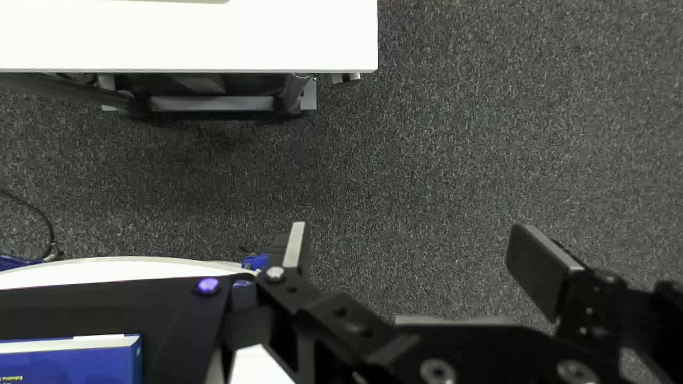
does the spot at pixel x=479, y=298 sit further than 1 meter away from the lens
Yes.

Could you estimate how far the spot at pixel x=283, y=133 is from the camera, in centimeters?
Around 127.1 centimeters.

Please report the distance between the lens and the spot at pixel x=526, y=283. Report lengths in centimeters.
I'd say 15.0 centimeters.

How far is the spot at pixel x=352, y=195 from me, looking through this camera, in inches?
It's 52.0 inches away.

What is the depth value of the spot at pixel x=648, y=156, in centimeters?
It's 146.9 centimeters away.

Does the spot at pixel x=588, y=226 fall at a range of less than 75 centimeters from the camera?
No.

